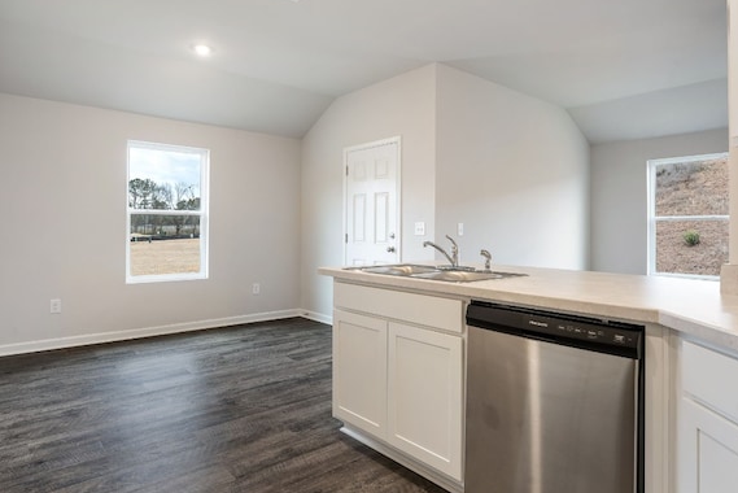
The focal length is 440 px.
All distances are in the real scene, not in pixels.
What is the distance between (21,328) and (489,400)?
4294 mm

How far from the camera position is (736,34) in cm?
143

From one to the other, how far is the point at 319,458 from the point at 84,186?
3.65m

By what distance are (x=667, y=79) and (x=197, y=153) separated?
16.7ft

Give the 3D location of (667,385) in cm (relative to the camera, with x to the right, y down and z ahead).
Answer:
(87, 41, 133)

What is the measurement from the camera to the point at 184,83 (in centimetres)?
425

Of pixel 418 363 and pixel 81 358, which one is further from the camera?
pixel 81 358

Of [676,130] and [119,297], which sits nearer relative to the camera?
[119,297]

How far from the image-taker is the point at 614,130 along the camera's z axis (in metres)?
5.72

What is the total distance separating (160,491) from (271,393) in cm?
119

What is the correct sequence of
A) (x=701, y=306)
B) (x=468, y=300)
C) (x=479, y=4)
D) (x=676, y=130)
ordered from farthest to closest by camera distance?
1. (x=676, y=130)
2. (x=479, y=4)
3. (x=468, y=300)
4. (x=701, y=306)

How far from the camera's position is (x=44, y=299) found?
13.2ft

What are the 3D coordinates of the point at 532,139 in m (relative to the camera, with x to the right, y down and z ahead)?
(1.85, -1.22, 5.04)

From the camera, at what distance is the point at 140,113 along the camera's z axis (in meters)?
4.50

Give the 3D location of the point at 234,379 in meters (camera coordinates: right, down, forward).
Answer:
(-1.04, 1.02, 3.34)

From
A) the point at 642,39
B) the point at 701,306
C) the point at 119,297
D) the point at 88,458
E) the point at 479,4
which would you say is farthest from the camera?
the point at 119,297

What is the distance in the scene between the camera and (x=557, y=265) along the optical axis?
5486 millimetres

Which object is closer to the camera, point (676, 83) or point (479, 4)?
point (479, 4)

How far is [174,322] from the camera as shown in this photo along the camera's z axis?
4.82 m

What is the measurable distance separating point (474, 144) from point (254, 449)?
334cm

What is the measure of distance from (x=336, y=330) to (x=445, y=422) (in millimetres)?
794

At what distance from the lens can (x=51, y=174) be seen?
4.03 metres

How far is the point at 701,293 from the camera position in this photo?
1.61 meters
